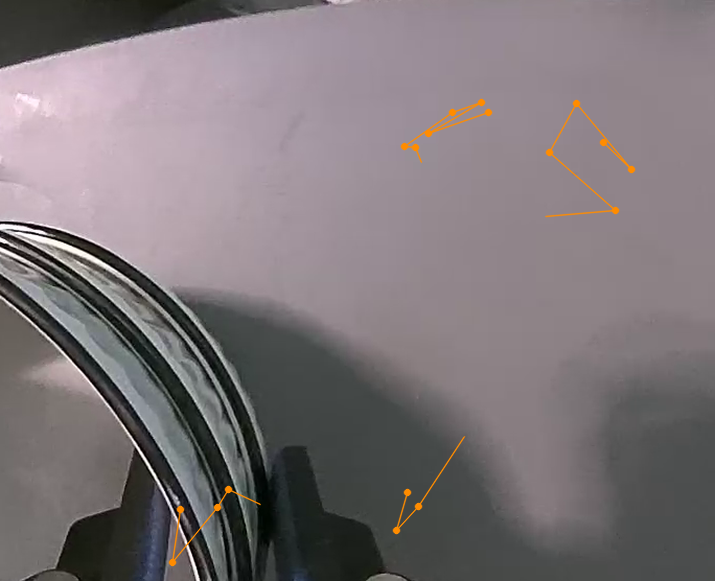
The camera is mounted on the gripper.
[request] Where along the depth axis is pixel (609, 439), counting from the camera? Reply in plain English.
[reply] Roughly 15.6 cm.
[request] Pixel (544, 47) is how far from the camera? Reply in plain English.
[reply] Approximately 15.4 cm.
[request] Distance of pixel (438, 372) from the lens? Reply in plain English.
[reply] The depth is 15.6 cm.
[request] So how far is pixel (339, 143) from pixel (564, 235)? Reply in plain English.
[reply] ~6.0 cm
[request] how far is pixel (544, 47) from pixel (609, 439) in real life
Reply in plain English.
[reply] approx 10.0 cm
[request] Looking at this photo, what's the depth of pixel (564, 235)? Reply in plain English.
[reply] Roughly 15.5 cm from the viewpoint.
